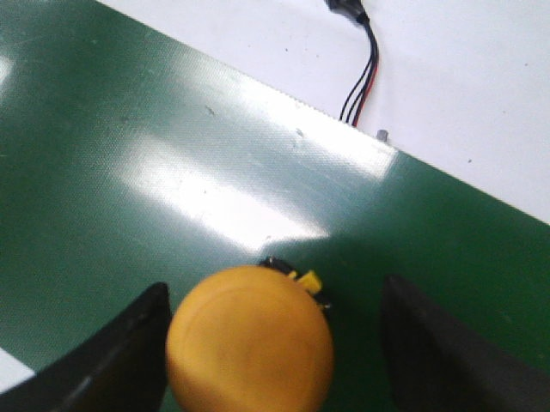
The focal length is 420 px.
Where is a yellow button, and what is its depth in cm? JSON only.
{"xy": [249, 343], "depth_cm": 9.4}
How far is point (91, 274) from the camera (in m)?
0.175
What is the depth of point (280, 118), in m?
0.179
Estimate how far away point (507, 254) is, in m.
0.164
